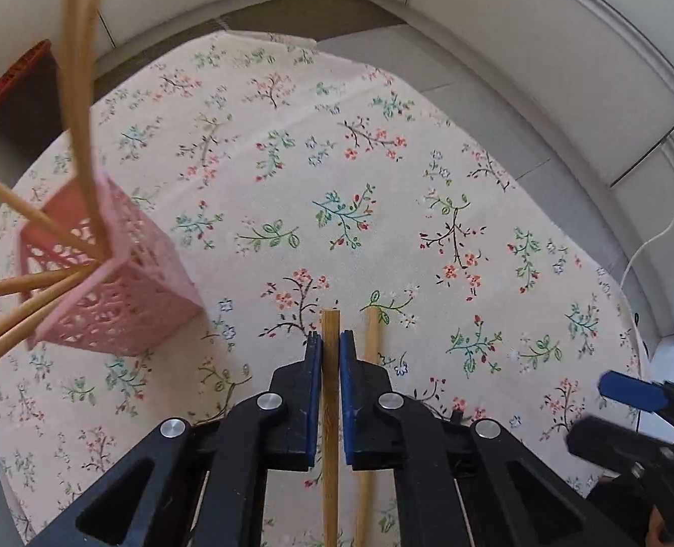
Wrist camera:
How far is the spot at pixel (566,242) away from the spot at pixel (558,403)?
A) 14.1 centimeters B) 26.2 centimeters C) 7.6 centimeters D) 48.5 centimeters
A
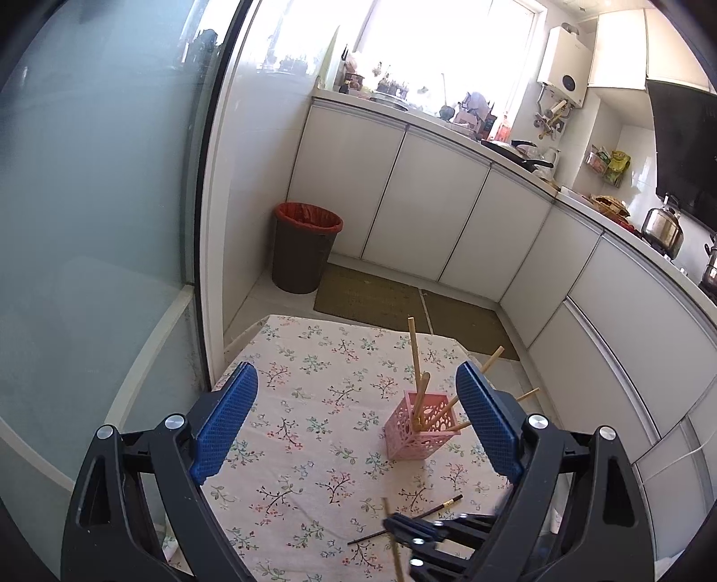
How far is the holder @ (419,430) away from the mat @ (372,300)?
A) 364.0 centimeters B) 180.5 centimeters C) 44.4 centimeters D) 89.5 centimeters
D
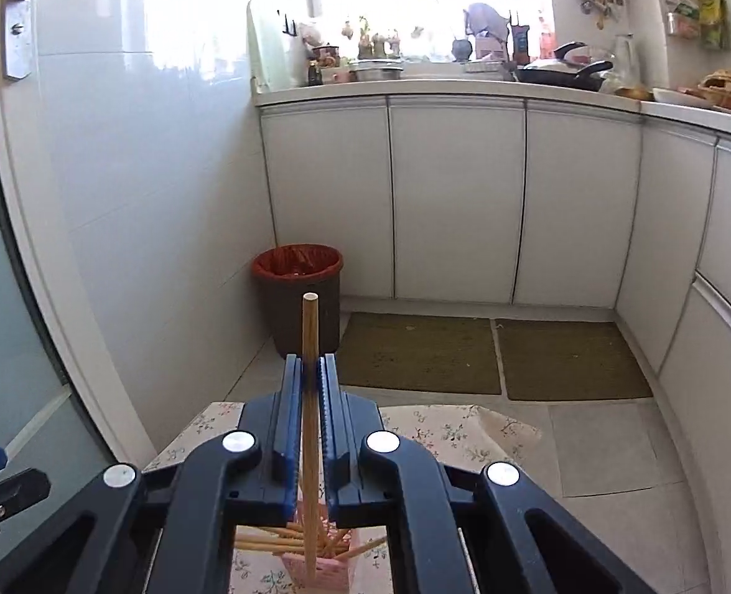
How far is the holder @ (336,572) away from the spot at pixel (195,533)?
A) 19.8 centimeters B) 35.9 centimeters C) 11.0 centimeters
B
